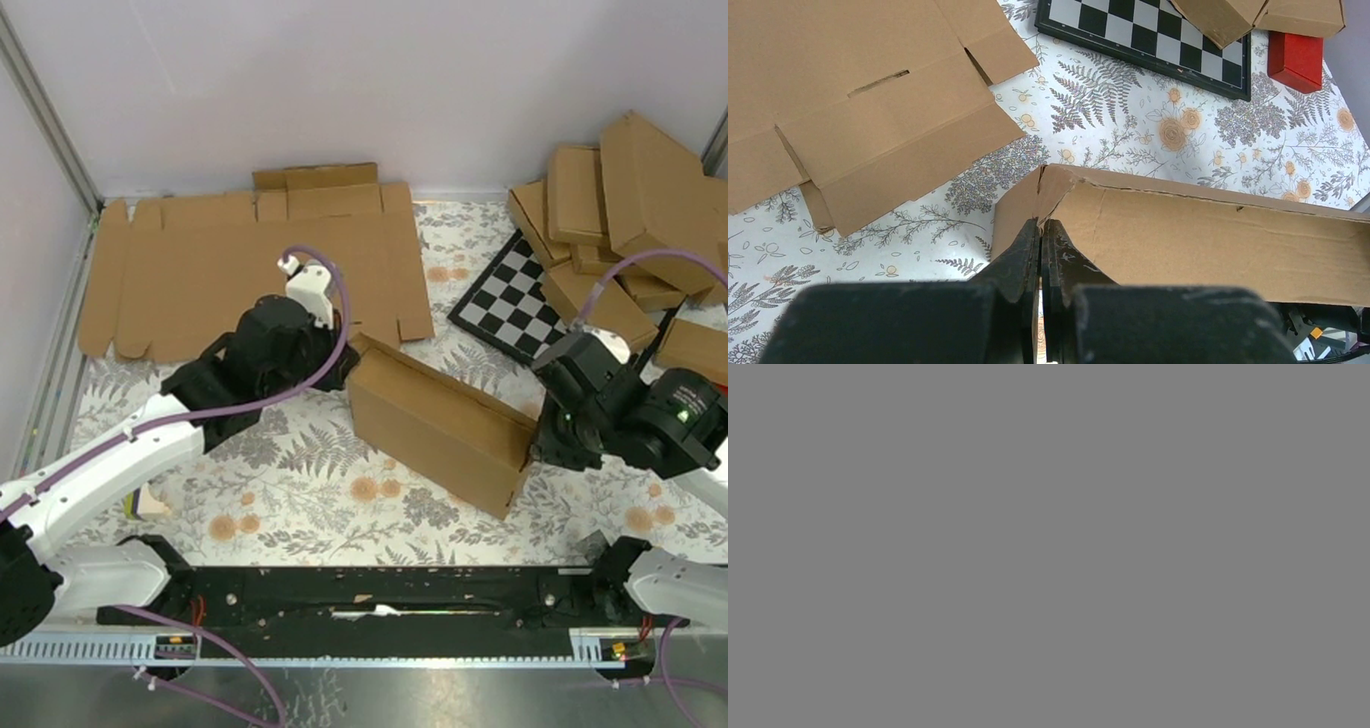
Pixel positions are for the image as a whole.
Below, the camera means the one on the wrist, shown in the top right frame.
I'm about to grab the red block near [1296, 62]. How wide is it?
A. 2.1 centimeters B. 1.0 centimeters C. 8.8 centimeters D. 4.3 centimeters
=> C
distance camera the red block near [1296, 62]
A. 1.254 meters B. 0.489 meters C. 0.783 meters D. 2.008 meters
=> B
